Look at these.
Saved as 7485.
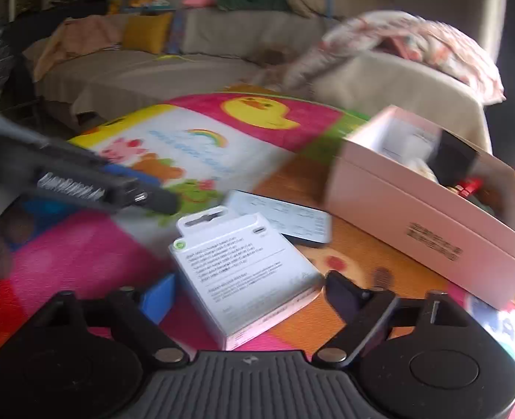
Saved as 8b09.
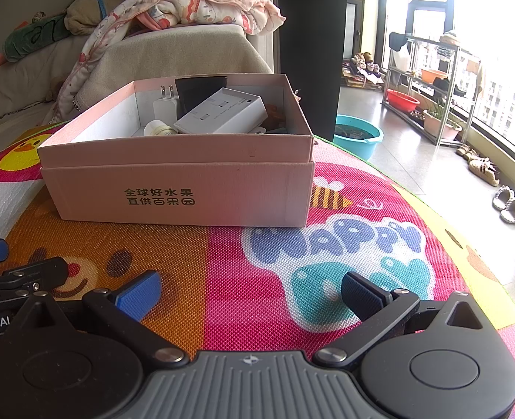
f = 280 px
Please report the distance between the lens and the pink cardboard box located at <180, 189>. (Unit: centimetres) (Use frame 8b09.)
16.8 centimeters, roughly.
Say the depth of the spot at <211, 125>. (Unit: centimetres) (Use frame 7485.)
That's 33.8 centimeters.
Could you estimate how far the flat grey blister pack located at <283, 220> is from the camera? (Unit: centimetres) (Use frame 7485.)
Approximately 20.8 centimeters.
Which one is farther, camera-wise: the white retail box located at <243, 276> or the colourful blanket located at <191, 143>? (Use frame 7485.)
The colourful blanket is the farther one.
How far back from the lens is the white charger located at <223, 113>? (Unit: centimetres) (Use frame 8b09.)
Around 23.4 centimeters.
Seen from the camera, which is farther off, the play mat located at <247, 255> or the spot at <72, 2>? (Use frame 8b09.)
Probably the spot at <72, 2>.
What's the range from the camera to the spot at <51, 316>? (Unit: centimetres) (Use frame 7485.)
It's 6.3 centimeters away.
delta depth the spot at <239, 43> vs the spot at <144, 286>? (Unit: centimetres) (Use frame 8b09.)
The spot at <239, 43> is farther by 27.6 centimeters.
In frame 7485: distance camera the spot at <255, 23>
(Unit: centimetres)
The depth is 104.5 centimeters.
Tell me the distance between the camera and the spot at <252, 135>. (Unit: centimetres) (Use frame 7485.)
Approximately 33.3 centimeters.
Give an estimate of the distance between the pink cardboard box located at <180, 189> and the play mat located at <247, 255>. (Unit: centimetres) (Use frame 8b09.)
I get 5.9 centimeters.
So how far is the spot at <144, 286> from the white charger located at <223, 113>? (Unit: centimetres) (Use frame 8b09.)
17.5 centimeters
